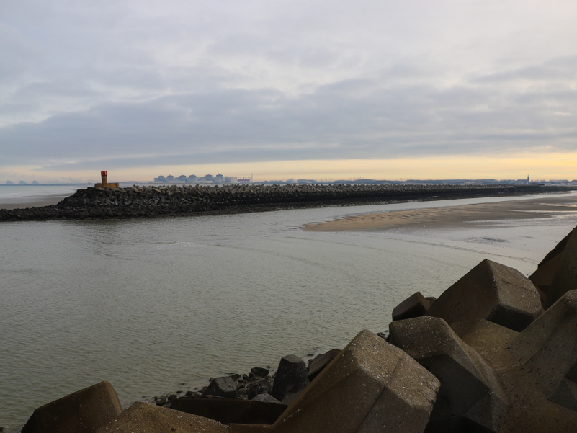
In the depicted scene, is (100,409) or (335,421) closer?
(335,421)

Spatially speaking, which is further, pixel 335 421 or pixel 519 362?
pixel 519 362

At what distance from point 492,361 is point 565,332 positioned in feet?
1.68

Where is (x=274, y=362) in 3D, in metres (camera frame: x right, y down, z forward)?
(-0.15, 1.65, 4.78)

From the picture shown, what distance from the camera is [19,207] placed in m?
33.9

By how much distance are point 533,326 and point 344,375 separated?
1.57 metres

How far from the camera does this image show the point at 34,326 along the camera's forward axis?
616 centimetres

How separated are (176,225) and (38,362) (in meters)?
15.2

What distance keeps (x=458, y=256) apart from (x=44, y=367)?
9.54 metres

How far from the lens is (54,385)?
4344 millimetres

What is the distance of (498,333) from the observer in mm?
3173

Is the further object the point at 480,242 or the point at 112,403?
the point at 480,242

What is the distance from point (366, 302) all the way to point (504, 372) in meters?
4.52

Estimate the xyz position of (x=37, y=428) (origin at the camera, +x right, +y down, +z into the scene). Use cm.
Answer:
(-144, 121, 242)

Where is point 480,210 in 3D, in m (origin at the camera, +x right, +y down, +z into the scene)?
(11.99, -0.36, 26.38)

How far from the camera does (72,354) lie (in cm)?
513

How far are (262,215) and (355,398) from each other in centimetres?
2370

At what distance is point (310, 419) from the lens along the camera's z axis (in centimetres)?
193

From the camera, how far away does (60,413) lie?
244 cm

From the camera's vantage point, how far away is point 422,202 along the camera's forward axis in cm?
3878

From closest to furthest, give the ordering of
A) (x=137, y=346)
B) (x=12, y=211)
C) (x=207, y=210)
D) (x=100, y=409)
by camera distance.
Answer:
(x=100, y=409) < (x=137, y=346) < (x=12, y=211) < (x=207, y=210)

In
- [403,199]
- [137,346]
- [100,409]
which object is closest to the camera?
[100,409]

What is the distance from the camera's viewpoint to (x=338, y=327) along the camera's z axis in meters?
5.88
